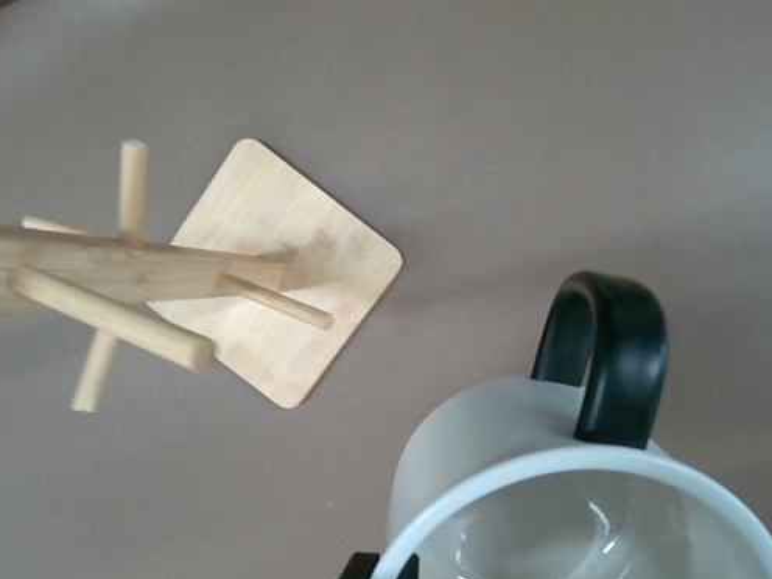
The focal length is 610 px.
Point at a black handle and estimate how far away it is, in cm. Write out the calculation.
Pixel: (606, 318)
Opposite edges: (584, 439), (620, 278)
Apparent size = √((620 − 584)² + (439 − 278)²) = 165 px
Actual size ≈ 3.8 cm
Depth = focal length × actual size ÷ apparent size = 610 × 3.8 ÷ 165 = 14.0 cm
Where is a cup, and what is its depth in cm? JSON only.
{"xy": [586, 540], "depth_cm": 20.6}
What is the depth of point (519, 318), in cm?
48.6
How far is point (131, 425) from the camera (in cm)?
52.5
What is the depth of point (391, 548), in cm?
12.9
